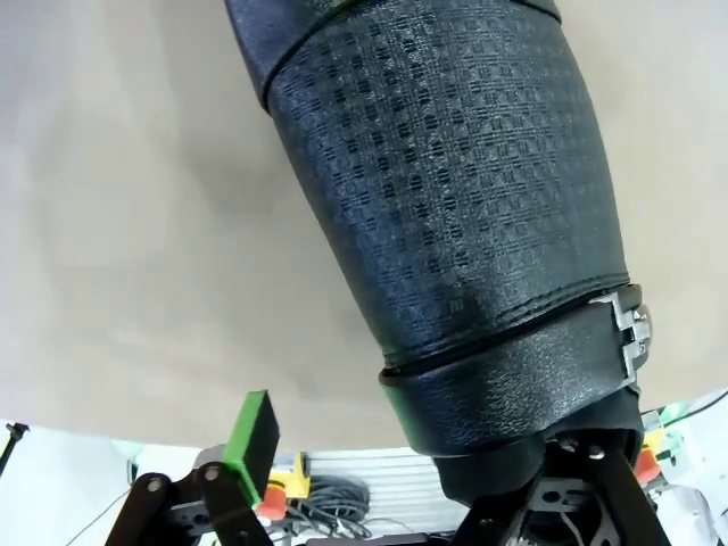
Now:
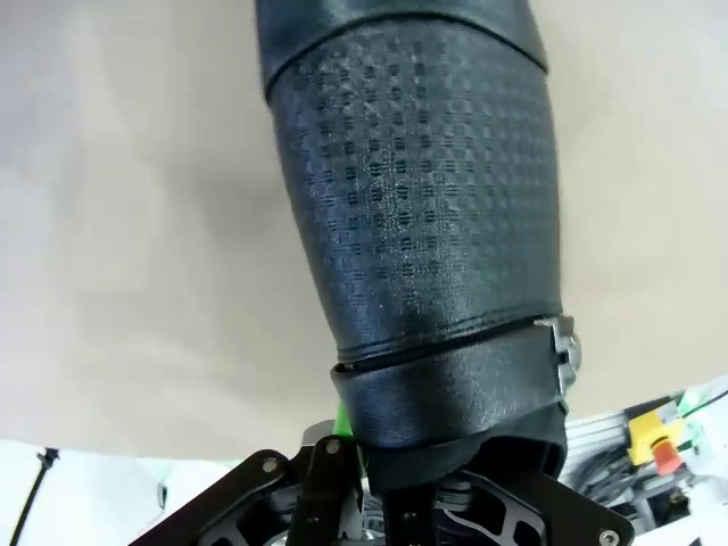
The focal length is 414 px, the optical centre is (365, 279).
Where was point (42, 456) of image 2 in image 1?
[11, 427]
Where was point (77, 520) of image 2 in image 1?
[47, 496]
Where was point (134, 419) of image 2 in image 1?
[110, 403]
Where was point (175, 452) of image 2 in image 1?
[151, 438]
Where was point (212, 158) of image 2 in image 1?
[214, 127]
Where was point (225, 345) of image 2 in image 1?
[212, 333]
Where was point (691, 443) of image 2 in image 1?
[669, 452]
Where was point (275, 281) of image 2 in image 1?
[274, 268]
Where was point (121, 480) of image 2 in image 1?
[92, 456]
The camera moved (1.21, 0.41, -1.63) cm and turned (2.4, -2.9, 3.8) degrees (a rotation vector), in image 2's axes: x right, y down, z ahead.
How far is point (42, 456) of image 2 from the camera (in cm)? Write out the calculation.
Match in image 1: (11, 427)
Lens distortion: too large to triangulate
Estimated depth ≈ 52.5 cm
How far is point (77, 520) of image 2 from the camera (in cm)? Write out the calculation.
Match in image 1: (47, 496)
Lens distortion: too large to triangulate
Estimated depth ≈ 54.3 cm
